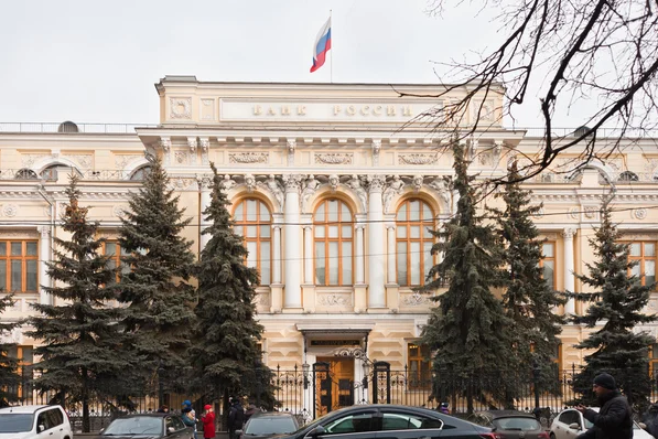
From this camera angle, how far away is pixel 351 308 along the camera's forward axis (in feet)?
122

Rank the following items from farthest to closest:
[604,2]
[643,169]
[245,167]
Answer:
[643,169] > [245,167] > [604,2]

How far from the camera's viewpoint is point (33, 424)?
59.4 feet

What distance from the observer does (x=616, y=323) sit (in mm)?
30369

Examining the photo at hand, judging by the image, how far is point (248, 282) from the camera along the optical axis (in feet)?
108

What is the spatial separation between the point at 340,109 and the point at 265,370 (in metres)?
12.7

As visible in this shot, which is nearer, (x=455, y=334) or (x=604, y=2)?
(x=604, y=2)

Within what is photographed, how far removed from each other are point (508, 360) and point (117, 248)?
1808 cm

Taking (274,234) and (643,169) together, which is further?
(643,169)

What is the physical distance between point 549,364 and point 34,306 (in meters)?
18.0

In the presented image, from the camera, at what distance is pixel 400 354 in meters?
36.7

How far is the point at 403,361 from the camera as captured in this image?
120 ft

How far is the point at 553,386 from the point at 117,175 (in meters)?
27.7

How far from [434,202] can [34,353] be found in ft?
56.4

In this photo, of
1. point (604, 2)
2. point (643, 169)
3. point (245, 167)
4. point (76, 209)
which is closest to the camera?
point (604, 2)

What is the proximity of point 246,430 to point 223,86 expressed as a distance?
2118 cm

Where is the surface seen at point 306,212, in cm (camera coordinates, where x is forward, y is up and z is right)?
(3747, 30, -92)

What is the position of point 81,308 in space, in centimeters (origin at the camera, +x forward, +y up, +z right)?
(2922, -290, -810)

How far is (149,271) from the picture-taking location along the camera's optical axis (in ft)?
107

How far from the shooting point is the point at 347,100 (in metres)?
37.5

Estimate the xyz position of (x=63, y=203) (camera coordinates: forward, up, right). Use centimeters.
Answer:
(3879, 69, -1152)

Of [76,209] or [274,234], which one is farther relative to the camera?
[274,234]

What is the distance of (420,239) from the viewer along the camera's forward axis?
125 feet
